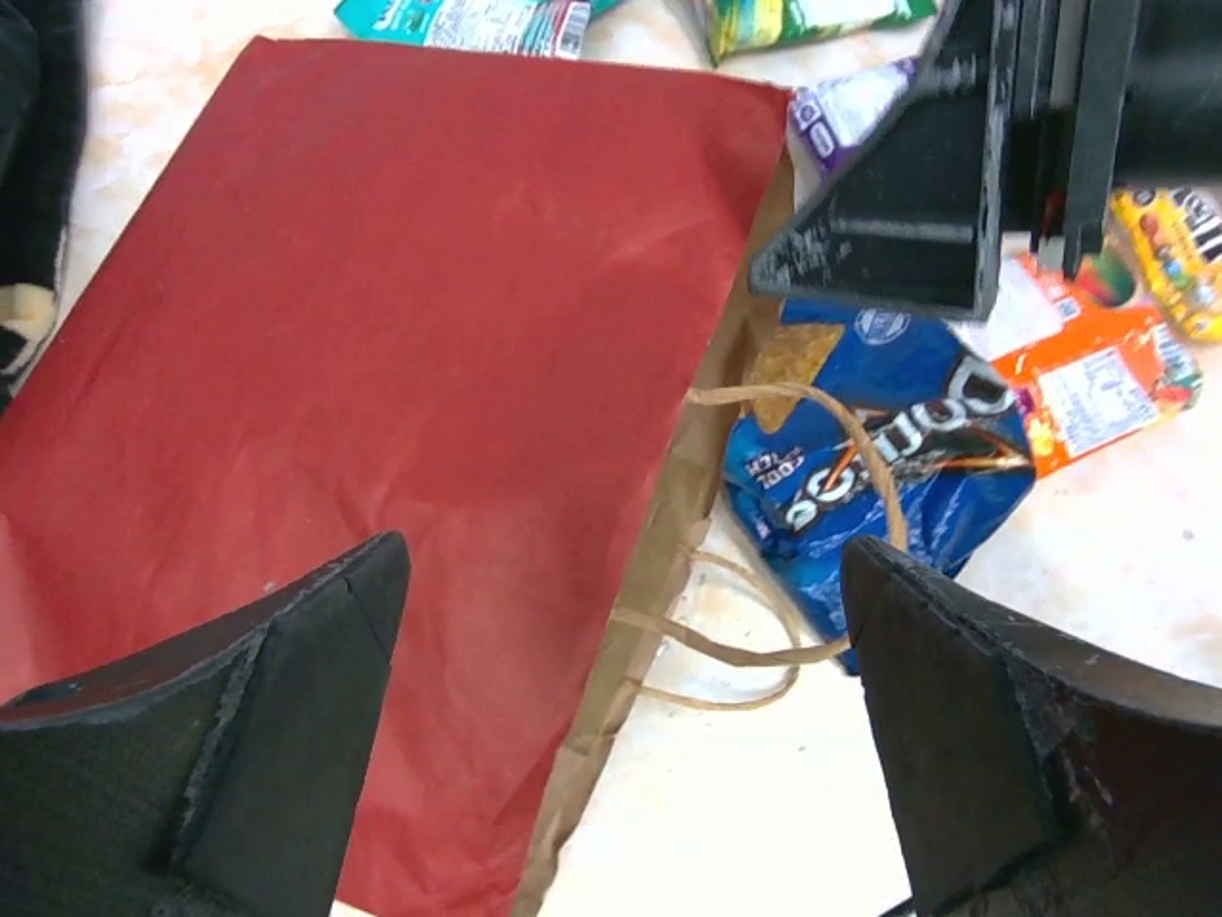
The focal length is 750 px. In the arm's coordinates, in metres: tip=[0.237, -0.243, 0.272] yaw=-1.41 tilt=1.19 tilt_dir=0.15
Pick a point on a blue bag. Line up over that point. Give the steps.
Blue bag: at (940, 411)
Where the gripper would land: (613, 647)
Offset right in the picture ≈ 0.153 m
Offset up in the picture ≈ 0.104 m
Picture right, in the arm's axes = (cos(yaw), sin(yaw)) = (cos(-1.41), sin(-1.41)) = (0.160, -0.987)
Picture up, in the arm's axes = (-sin(yaw), cos(yaw)) = (0.987, 0.160)
Move = offset right · picture right + offset up · picture up = 0.153 · (0.160, -0.987) + 0.104 · (0.987, 0.160) = (0.127, -0.134) m
Goal = tip + move = (0.237, -0.243) + (0.127, -0.134) = (0.364, -0.377) m
Length of the move = √(0.127² + (-0.134)²) = 0.185 m
Lined up already (within 0.02 m)? 0.185 ≥ 0.02, so no
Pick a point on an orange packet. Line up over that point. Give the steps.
Orange packet: at (1093, 362)
Where the gripper would land: (613, 647)
Offset right in the picture ≈ 0.275 m
Offset up in the picture ≈ 0.160 m
Picture right, in the arm's axes = (cos(yaw), sin(yaw)) = (cos(-1.41), sin(-1.41)) = (0.160, -0.987)
Picture up, in the arm's axes = (-sin(yaw), cos(yaw)) = (0.987, 0.160)
Move = offset right · picture right + offset up · picture up = 0.275 · (0.160, -0.987) + 0.160 · (0.987, 0.160) = (0.202, -0.246) m
Goal = tip + move = (0.237, -0.243) + (0.202, -0.246) = (0.439, -0.489) m
Length of the move = √(0.202² + (-0.246)²) = 0.318 m
Lined up already (within 0.02 m)? 0.318 ≥ 0.02, so no
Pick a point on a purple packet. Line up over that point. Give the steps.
Purple packet: at (833, 113)
Where the gripper would land: (613, 647)
Offset right in the picture ≈ 0.135 m
Offset up in the picture ≈ 0.325 m
Picture right, in the arm's axes = (cos(yaw), sin(yaw)) = (cos(-1.41), sin(-1.41)) = (0.160, -0.987)
Picture up, in the arm's axes = (-sin(yaw), cos(yaw)) = (0.987, 0.160)
Move = offset right · picture right + offset up · picture up = 0.135 · (0.160, -0.987) + 0.325 · (0.987, 0.160) = (0.342, -0.081) m
Goal = tip + move = (0.237, -0.243) + (0.342, -0.081) = (0.579, -0.324) m
Length of the move = √(0.342² + (-0.081)²) = 0.351 m
Lined up already (within 0.02 m)? 0.351 ≥ 0.02, so no
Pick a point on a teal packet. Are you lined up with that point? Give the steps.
Teal packet: at (510, 27)
Where the gripper would land: (613, 647)
Offset right in the picture ≈ -0.068 m
Offset up in the picture ≈ 0.372 m
Picture right, in the arm's axes = (cos(yaw), sin(yaw)) = (cos(-1.41), sin(-1.41)) = (0.160, -0.987)
Picture up, in the arm's axes = (-sin(yaw), cos(yaw)) = (0.987, 0.160)
Move = offset right · picture right + offset up · picture up = -0.068 · (0.160, -0.987) + 0.372 · (0.987, 0.160) = (0.356, 0.127) m
Goal = tip + move = (0.237, -0.243) + (0.356, 0.127) = (0.593, -0.116) m
Length of the move = √(0.356² + 0.127²) = 0.378 m
Lined up (within 0.02 m)? 0.378 ≥ 0.02, so no
